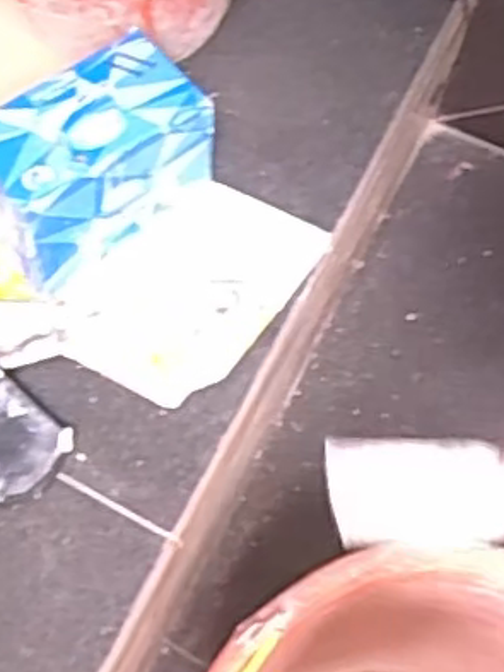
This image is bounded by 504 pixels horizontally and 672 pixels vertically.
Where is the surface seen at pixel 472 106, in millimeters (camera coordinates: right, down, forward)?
(193, -202, 872)

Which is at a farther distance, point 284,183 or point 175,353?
point 284,183

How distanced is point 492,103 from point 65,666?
23.19 inches

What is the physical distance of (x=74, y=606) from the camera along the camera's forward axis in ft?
1.724

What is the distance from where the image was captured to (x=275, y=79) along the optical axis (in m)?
0.675

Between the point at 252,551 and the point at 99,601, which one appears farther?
the point at 252,551

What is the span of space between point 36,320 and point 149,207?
96mm

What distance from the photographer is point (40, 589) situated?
1.729 ft

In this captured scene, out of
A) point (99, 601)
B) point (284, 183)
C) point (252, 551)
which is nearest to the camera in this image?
point (99, 601)

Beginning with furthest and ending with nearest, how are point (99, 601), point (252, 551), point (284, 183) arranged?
point (252, 551) > point (284, 183) > point (99, 601)

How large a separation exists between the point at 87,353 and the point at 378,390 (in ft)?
0.982

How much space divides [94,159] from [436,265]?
40.9 centimetres

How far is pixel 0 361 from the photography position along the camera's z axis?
0.572 metres

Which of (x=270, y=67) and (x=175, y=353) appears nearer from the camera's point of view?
(x=175, y=353)

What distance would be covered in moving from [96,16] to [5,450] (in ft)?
0.875

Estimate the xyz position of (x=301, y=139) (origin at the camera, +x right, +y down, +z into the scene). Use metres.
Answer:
(0.033, -0.132, 0.655)

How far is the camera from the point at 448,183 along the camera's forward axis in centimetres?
88.5

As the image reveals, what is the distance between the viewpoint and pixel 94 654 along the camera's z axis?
20.33 inches

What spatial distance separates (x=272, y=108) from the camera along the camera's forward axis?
66.5 cm

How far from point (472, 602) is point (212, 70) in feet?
1.219

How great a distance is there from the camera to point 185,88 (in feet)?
1.804

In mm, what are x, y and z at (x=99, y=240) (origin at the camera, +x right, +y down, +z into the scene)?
(-93, -58, 591)

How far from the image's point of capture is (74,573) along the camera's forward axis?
0.532 meters
